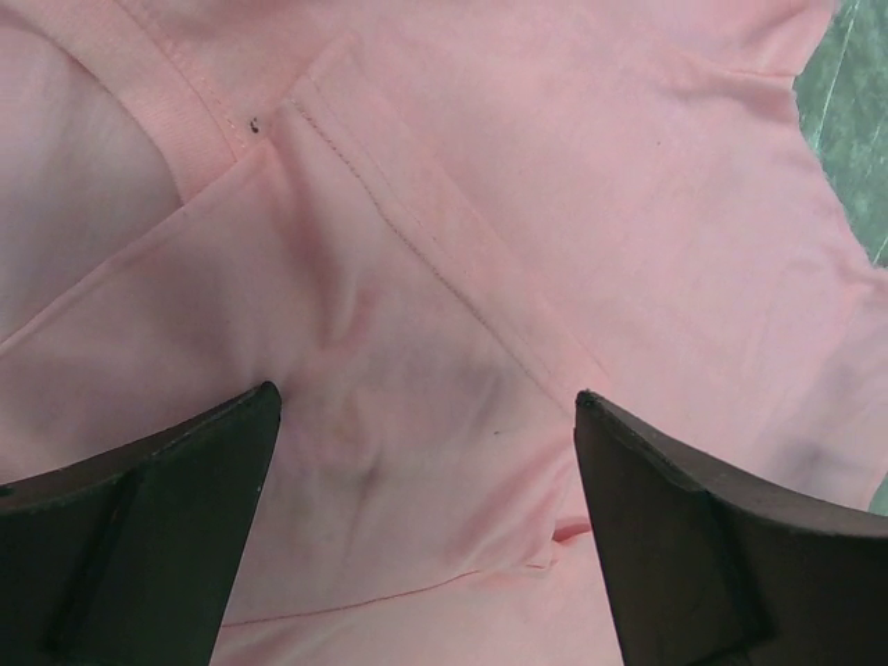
Estimate how much forward motion is left before the fingertips come level with the pink cloth at 441,218.
5.4 cm
How far left or right of the fingertips is the pink cloth at 441,218?
right: 0.5 cm
